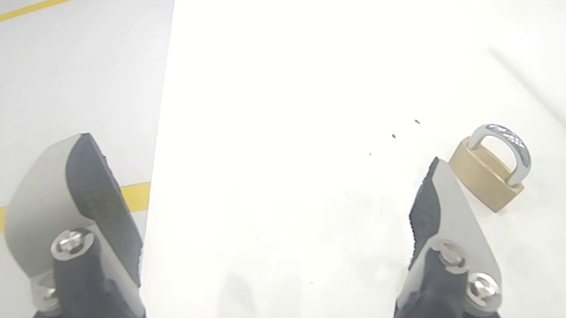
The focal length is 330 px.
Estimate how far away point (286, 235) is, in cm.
23.7
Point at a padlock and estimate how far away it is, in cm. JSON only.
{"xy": [476, 167], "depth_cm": 21.0}
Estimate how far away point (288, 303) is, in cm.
21.3
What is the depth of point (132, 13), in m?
1.76
